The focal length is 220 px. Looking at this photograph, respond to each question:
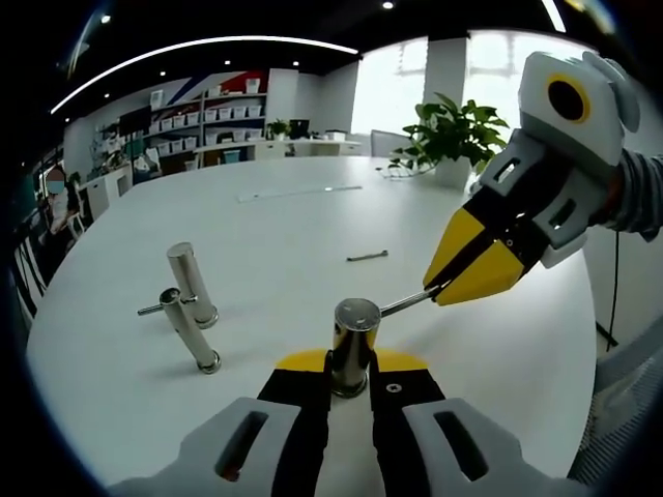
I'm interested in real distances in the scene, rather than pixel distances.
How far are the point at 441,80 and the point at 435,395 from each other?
3224 mm

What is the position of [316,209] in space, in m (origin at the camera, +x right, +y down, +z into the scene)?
(-0.049, -0.075, 0.368)

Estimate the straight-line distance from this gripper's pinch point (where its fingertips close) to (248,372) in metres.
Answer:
0.069

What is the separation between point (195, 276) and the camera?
0.125 metres

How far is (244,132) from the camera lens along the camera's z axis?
12.951 feet

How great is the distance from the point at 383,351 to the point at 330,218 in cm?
26.4

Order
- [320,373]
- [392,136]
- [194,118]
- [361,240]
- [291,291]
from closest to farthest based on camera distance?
1. [320,373]
2. [291,291]
3. [361,240]
4. [392,136]
5. [194,118]

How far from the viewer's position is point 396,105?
2990mm

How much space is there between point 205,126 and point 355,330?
5324mm

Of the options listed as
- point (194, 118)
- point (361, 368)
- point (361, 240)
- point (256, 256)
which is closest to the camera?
point (361, 368)

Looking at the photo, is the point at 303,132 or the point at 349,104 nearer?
the point at 303,132

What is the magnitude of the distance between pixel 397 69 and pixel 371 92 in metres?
0.785

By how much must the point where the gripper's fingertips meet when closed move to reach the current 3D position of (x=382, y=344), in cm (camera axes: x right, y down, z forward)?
(2.4, 0.8, 3.4)

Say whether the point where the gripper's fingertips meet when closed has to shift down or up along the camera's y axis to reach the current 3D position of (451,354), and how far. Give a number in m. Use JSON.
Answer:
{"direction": "down", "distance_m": 0.019}

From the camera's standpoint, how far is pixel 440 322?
6.70 inches

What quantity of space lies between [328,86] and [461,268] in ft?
19.736

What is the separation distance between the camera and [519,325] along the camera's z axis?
16.3 cm

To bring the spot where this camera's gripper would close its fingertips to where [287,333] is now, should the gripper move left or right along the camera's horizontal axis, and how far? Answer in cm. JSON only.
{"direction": "left", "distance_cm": 4.6}

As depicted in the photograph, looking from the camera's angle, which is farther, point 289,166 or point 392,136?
point 392,136

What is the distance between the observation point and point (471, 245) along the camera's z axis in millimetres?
102

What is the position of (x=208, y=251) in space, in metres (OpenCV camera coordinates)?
(-0.167, -0.003, 0.231)

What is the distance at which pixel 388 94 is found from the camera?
304.2 cm

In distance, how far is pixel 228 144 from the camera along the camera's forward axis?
2685 millimetres

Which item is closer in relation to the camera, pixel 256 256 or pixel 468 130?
pixel 256 256

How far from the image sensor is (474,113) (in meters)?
0.558

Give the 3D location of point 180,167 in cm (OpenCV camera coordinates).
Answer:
(-357.9, -187.9, 350.3)

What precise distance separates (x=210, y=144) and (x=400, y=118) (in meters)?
3.843
